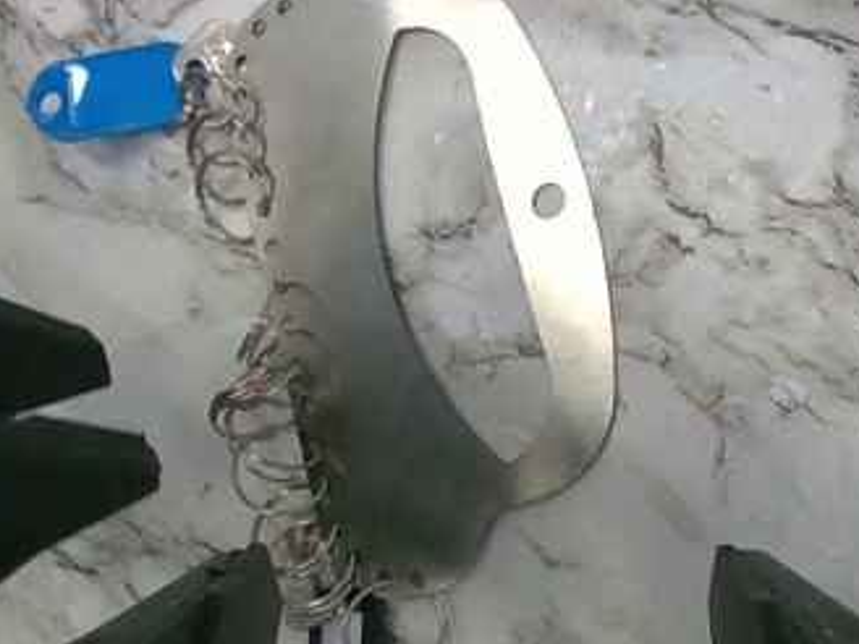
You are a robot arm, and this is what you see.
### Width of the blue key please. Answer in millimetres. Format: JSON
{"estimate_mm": 21}

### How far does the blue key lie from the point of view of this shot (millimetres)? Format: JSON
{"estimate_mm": 263}

